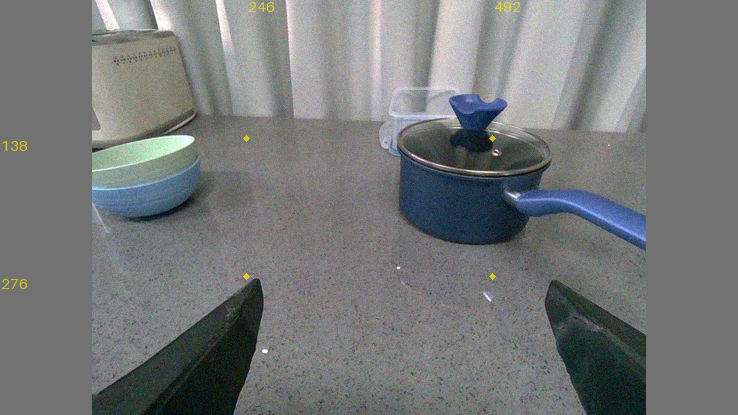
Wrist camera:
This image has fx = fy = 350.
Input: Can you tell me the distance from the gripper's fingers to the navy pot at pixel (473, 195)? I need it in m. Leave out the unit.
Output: 0.265
